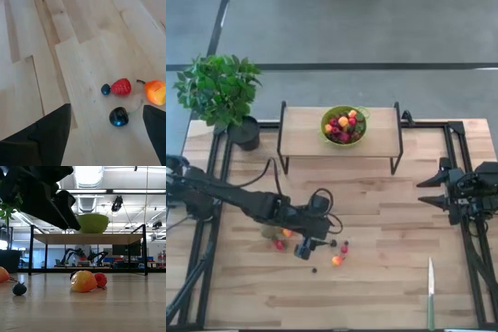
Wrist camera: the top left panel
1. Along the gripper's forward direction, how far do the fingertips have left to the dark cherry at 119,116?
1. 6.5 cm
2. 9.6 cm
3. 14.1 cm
1.
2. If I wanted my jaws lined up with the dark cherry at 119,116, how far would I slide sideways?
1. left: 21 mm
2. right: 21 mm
2.
